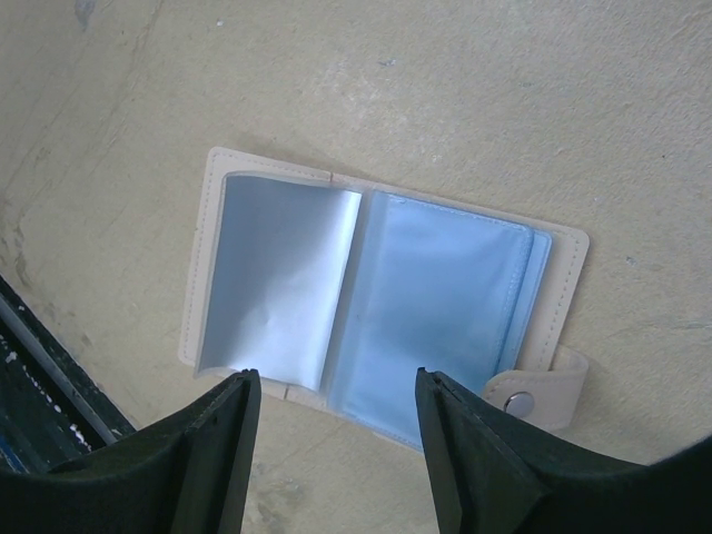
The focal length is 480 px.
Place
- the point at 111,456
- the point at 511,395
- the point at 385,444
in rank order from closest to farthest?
1. the point at 111,456
2. the point at 511,395
3. the point at 385,444

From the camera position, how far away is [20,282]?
308 millimetres

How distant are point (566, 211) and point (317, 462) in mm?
154

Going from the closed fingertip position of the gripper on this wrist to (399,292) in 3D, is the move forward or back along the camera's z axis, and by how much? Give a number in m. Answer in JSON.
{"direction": "forward", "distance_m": 0.046}

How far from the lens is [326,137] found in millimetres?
210

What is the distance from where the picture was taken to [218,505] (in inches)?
3.86

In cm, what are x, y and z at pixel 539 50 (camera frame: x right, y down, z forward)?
(6.5, -7.7, 17.4)

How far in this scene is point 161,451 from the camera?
7.8 centimetres

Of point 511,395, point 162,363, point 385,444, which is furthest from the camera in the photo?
point 162,363

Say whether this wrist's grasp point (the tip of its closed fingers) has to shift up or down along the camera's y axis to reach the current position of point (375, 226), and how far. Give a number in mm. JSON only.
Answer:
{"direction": "up", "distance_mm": 45}

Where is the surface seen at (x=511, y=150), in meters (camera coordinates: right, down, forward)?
(0.057, -0.043, 0.180)

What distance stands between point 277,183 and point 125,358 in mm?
156

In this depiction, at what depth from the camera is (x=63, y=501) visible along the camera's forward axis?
4.5 cm

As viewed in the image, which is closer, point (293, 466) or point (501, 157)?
point (501, 157)

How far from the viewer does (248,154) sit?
228 millimetres

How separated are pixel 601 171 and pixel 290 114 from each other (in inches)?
5.07

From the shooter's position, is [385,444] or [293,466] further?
[293,466]

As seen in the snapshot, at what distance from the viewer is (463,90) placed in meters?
0.186

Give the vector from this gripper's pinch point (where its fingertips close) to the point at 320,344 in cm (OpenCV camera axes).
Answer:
(-1.0, 0.5, 6.3)

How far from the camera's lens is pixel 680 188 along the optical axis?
0.160 metres

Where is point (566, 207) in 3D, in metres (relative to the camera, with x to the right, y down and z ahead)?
(0.075, -0.021, 0.174)

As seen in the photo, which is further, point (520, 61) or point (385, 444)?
point (385, 444)

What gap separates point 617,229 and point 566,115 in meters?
0.044

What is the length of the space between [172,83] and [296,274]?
0.123 meters

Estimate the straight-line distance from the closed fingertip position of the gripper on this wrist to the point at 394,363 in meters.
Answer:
0.054

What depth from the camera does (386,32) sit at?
19.6 cm

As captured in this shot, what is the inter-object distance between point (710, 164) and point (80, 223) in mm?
302
